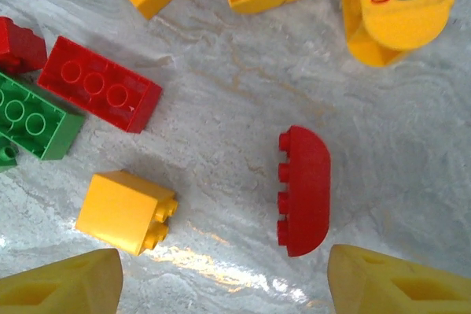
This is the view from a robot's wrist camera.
### With x increasing rightward in the image, would sorting the list [the red lego at pixel <303, 204>, the green brick at pixel <12, 106>] by ascending x leave it unchanged?
No

### From the camera's angle, does the green brick at pixel <12, 106> head right if it's pushed at the yellow brick at pixel <125, 210>?
Yes

### Putting the red lego at pixel <303, 204> and the yellow brick at pixel <125, 210> in a lunchbox without changing their sideways order in the image, on which side does the yellow brick at pixel <125, 210> end up: right or left?
Left

